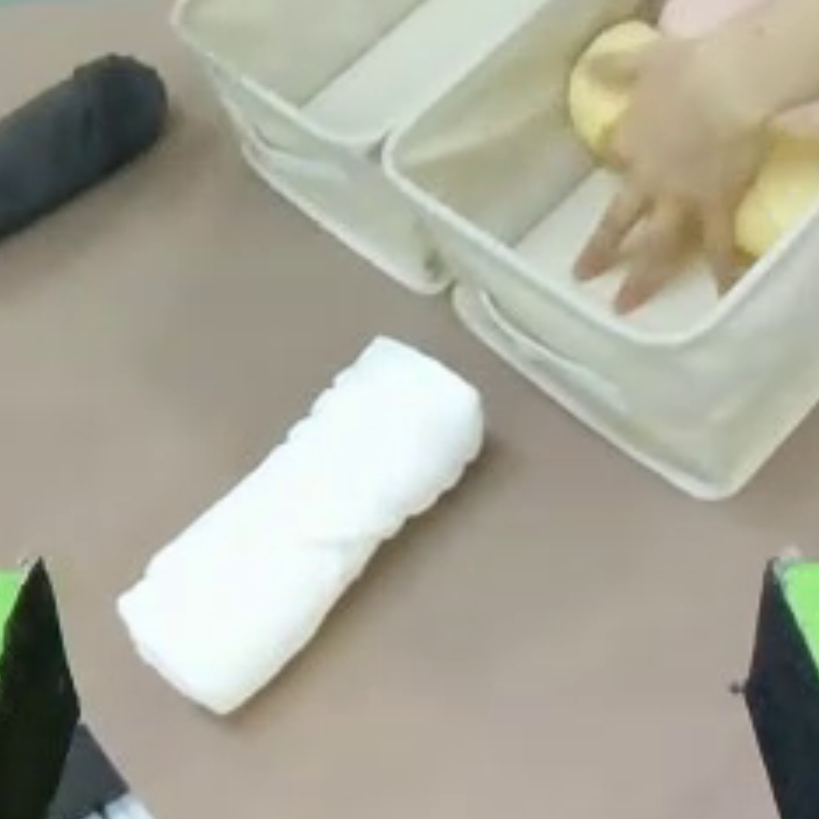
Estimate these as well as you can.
Suppose the arm on whichever side of the frame is closer handles the white roll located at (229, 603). Is that the left-side arm?
=> yes
Would the white roll mostly fit inside a crop of the image's right half?
=> no
